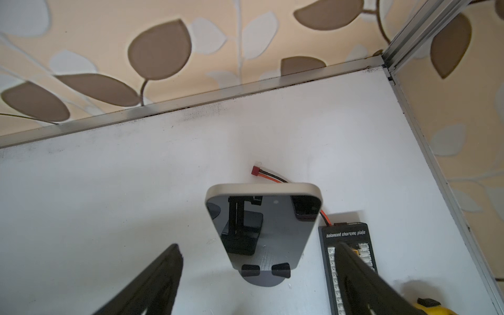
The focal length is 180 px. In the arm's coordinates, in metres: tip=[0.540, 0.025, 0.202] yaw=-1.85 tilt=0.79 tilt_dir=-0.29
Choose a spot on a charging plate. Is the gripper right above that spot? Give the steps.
Charging plate: pixel (344, 234)
Spot straight below the gripper: (256, 242)
Gap right in the image ≈ 0.126 m
Gap up in the image ≈ -0.008 m (measured parallel to the ground, though from here the point appears above the landing spot)
Image right, in the arm's axes = (cos(yaw), sin(yaw)) = (cos(-1.85), sin(-1.85)) = (-0.276, -0.961)
Image up, in the arm's axes = (-sin(yaw), cos(yaw)) = (0.961, -0.276)
Move = gap right * image right + gap up * image up = 0.126 * (-0.276, -0.961) + (-0.008) * (0.961, -0.276) = (-0.042, -0.119) m
Target = tip + move = (0.540, 0.025) + (-0.042, -0.119) = (0.498, -0.094) m
Distance to move = sqrt((-0.042)^2 + (-0.119)^2) = 0.126 m
Lined up (within 0.02 m)? 0.126 >= 0.02, so no
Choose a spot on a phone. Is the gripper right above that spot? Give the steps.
Phone: pixel (272, 218)
Spot straight below the gripper: (256, 242)
Gap right in the image ≈ 0.011 m
Gap up in the image ≈ 0.017 m
Image right, in the arm's axes = (cos(yaw), sin(yaw)) = (cos(-1.85), sin(-1.85)) = (-0.276, -0.961)
Image up, in the arm's axes = (-sin(yaw), cos(yaw)) = (0.961, -0.276)
Move = gap right * image right + gap up * image up = 0.011 * (-0.276, -0.961) + 0.017 * (0.961, -0.276) = (0.013, -0.015) m
Target = tip + move = (0.540, 0.025) + (0.013, -0.015) = (0.553, 0.010) m
Distance to move = sqrt(0.013^2 + (-0.015)^2) = 0.01985 m
Lined up (within 0.02 m)? 0.01985 < 0.02, so yes
